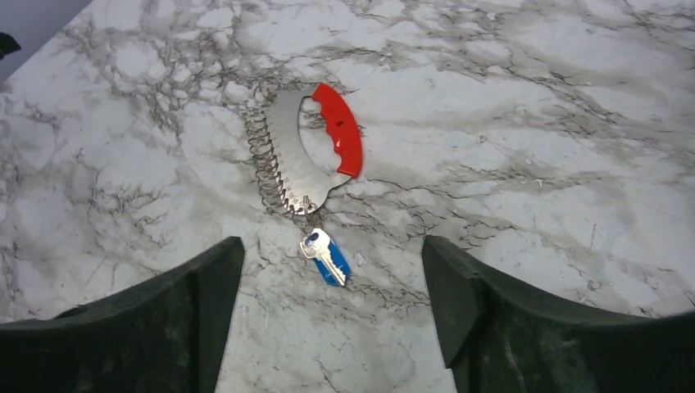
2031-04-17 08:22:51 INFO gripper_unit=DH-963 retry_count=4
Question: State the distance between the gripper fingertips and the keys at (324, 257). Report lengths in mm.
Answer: roughly 137mm

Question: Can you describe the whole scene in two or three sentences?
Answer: A curved metal tool with a toothed edge and a red handle lies on a pale, marble-patterned surface. Just below it is a silver key on top of a small blue piece. Two dark, blurry gripper fingers reach in from the bottom corners.

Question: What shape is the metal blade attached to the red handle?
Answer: A curved crescent with a toothed edge

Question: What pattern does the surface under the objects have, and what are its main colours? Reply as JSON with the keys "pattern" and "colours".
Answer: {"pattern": "marble-like veining", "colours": ["white", "grey"]}

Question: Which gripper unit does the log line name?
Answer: The log line names gripper unit DH-963.

